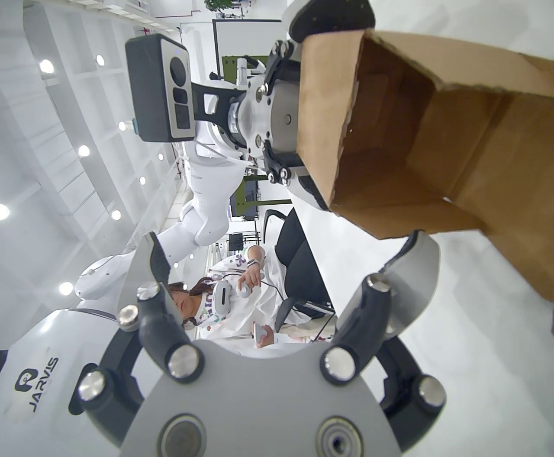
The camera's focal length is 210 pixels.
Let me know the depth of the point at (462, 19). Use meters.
0.097 meters.
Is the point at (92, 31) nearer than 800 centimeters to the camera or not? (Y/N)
Y.
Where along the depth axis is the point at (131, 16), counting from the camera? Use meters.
4.356 meters.
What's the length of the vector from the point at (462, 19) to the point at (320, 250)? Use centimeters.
34.7 centimeters.
